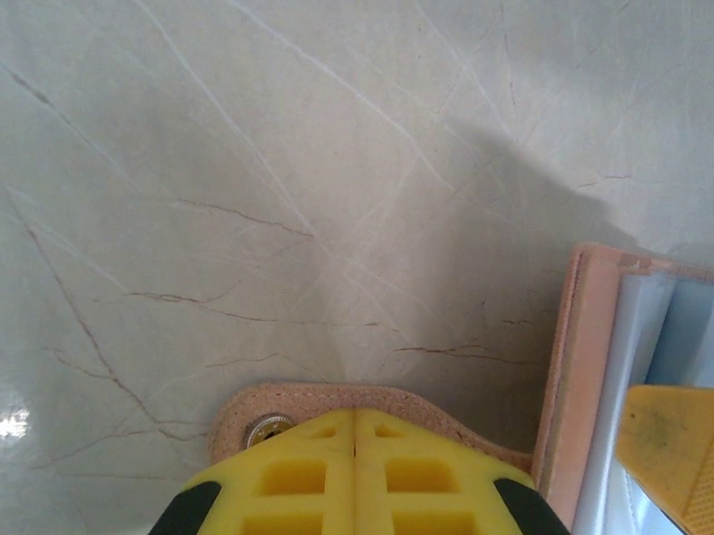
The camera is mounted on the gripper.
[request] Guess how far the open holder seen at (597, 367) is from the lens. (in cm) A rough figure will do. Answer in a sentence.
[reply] The range from the camera to the open holder seen at (597, 367) is 10 cm.
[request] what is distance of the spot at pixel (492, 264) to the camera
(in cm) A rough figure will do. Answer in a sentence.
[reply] In camera coordinates, the spot at pixel (492, 264) has a depth of 10 cm.
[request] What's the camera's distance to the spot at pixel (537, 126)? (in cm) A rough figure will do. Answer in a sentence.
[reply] The spot at pixel (537, 126) sits 9 cm from the camera.
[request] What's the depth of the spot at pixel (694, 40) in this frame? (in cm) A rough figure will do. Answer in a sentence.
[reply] From the lens, the spot at pixel (694, 40) is about 11 cm away.
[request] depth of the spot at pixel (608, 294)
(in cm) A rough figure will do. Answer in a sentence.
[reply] The spot at pixel (608, 294) appears at a camera distance of 9 cm.
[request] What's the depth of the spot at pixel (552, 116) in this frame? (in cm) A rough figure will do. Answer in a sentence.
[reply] In camera coordinates, the spot at pixel (552, 116) has a depth of 10 cm.
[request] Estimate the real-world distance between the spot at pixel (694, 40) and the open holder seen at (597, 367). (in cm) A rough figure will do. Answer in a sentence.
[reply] Going straight from the spot at pixel (694, 40) to the open holder seen at (597, 367) covers 8 cm.
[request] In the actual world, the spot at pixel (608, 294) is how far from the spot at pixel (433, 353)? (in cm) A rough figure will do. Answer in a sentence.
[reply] Measured in 3D, the distance from the spot at pixel (608, 294) to the spot at pixel (433, 353) is 4 cm.
